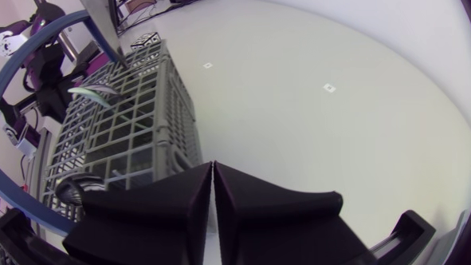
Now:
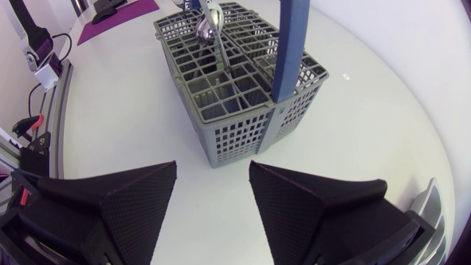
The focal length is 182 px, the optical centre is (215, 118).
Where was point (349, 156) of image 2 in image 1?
hidden
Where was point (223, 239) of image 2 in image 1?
out of view
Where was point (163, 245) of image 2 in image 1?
out of view
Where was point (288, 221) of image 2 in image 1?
on the gripper
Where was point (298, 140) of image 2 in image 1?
hidden
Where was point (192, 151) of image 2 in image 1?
hidden
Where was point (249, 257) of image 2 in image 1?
out of view
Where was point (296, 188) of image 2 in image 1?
on the gripper
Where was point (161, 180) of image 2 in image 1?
on the gripper
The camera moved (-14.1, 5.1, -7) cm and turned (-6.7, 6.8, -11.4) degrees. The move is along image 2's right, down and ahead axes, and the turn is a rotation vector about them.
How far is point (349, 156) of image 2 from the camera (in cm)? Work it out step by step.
Match in image 1: hidden, so can't triangulate
Depth ≈ 22.9 cm
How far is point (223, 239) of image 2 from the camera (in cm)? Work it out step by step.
Match in image 1: out of view, so can't triangulate
Depth ≈ 18.5 cm
